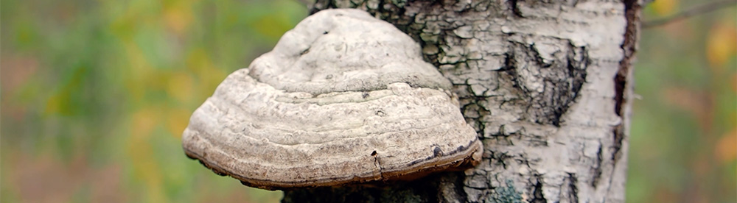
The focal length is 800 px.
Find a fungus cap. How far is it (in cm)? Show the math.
Location: (332, 110)
Edge pixels: (191, 121), (456, 101)
Size in the image = sqrt((456 - 191)**2 + (121 - 101)**2) = 266 px
Physical size ~ 15.0 cm
Depth = focal length * physical size / size in the image = 800 * 15.0 / 266 = 45.1 cm
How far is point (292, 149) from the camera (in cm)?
42.8
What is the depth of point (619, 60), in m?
0.515
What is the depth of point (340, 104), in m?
0.440
